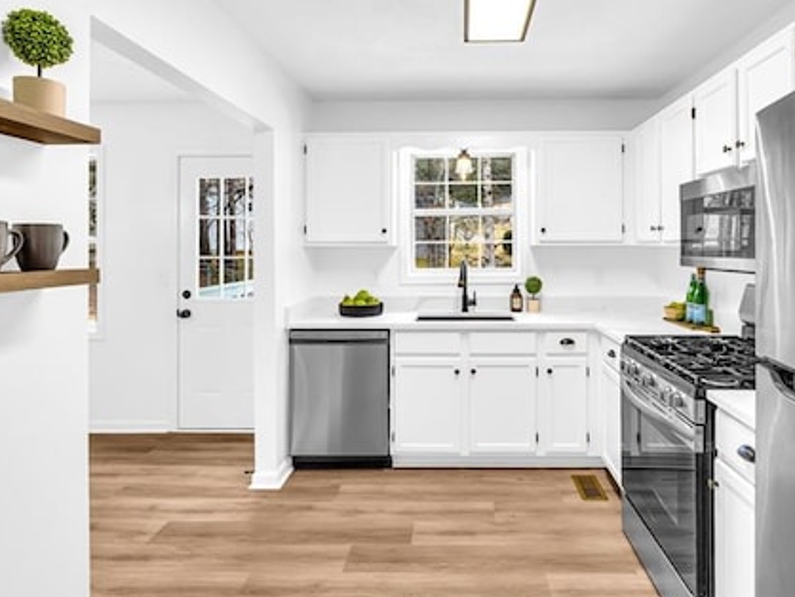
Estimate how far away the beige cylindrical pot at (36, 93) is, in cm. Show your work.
Edge pixels: (11, 85), (66, 100)
True size ≈ 13.6 cm
Size in pixels = √((66 − 11)² + (100 − 85)²) = 57 px
Focal length ≈ 620 px
Depth = focal length × true size ÷ size in pixels = 620 × 13.6 ÷ 57 = 147.9 cm
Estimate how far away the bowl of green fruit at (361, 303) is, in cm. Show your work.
Edge pixels: (338, 306), (383, 303)
True size ≈ 31.5 cm
Size in pixels = √((383 − 338)² + (306 − 303)²) = 45 px
Depth = focal length × true size ÷ size in pixels = 620 × 31.5 ÷ 45 = 434.0 cm
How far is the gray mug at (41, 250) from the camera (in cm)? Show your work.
Edge pixels: (19, 246), (68, 245)
True size ≈ 11.8 cm
Size in pixels = √((68 − 19)² + (246 − 245)²) = 49 px
Depth = focal length × true size ÷ size in pixels = 620 × 11.8 ÷ 49 = 149.3 cm
